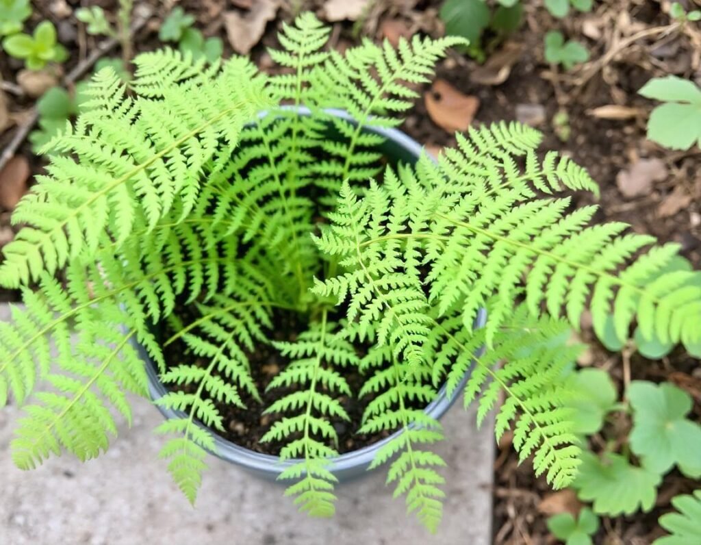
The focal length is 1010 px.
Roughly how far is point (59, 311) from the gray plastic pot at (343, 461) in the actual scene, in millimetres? Roughly 212 mm in a straight line.
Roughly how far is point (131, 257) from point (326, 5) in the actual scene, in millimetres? Roughly 381 mm in a straight line.
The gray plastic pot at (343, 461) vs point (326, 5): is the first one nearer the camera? Yes
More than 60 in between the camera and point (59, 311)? No
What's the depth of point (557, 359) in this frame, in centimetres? Close to 67.4 cm.
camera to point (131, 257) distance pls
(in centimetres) 67.2 cm from the camera.
